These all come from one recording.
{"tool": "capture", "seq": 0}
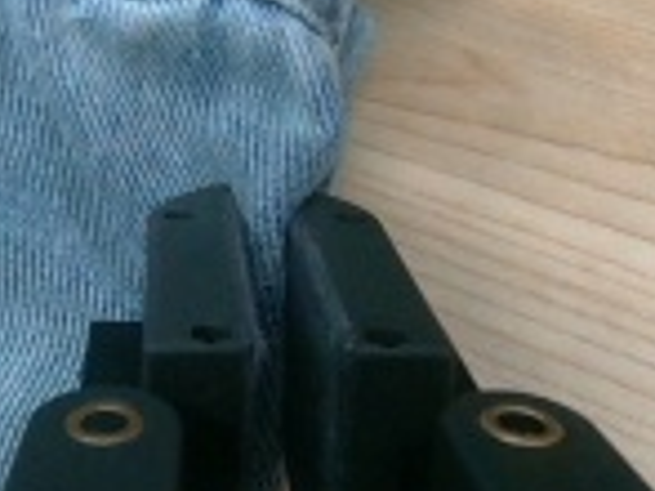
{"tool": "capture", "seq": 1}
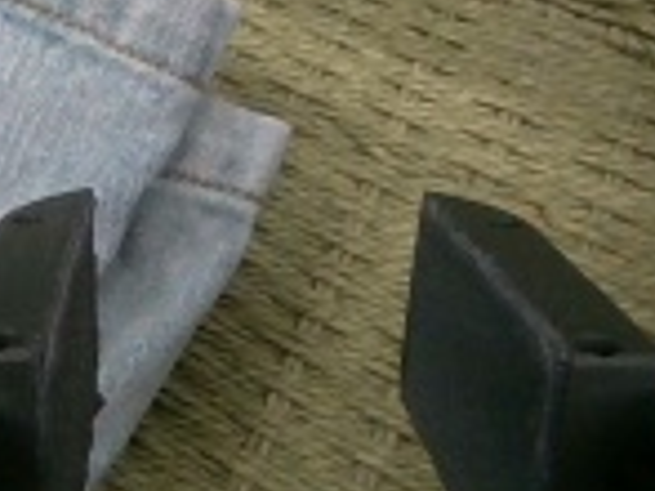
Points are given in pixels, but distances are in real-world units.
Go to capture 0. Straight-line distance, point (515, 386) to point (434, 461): 7.3 centimetres.
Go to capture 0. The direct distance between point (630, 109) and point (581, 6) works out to 2.4 centimetres.
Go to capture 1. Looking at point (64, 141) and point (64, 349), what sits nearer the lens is point (64, 349).
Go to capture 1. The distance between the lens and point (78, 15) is 17.1 centimetres.
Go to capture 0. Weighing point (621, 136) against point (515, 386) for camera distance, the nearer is point (515, 386).
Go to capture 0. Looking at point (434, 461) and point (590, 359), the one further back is point (590, 359).
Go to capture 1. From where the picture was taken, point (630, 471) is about 8.0 centimetres away.
